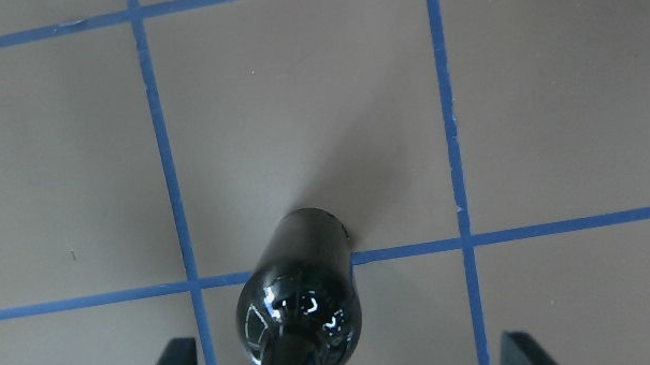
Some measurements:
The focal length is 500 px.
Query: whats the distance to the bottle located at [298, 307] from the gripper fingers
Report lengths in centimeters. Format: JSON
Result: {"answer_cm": 9.1}
